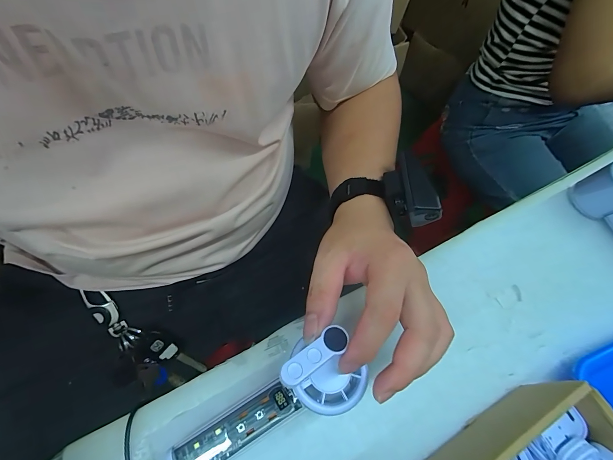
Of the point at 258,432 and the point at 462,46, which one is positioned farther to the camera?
the point at 462,46

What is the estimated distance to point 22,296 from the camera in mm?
304

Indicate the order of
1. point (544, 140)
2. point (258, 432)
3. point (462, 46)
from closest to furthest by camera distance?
1. point (258, 432)
2. point (544, 140)
3. point (462, 46)

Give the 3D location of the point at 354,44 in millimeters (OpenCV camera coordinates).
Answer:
(43, -168, 265)

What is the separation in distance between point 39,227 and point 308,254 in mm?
279

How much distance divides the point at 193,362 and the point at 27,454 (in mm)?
159

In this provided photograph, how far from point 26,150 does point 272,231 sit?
0.238 metres

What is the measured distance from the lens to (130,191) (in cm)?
24.3

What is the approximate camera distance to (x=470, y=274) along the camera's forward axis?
0.326 m

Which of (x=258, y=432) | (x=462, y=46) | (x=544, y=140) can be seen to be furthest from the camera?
(x=462, y=46)

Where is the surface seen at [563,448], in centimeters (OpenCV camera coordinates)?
(18.9, 16.0, 21.5)

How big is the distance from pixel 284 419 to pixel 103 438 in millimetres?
145

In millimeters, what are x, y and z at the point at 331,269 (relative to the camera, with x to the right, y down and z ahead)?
(18, 29, 214)

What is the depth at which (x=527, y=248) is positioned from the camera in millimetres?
346

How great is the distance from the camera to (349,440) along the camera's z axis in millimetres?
243

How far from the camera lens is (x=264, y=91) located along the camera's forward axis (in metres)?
0.225

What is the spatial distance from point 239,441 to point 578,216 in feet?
1.505

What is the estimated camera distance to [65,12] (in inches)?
5.92

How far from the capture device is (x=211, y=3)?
175 millimetres

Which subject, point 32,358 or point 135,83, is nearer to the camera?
point 135,83

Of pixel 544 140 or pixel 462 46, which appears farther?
pixel 462 46

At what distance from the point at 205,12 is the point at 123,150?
0.388ft

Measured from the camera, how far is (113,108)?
0.207 metres
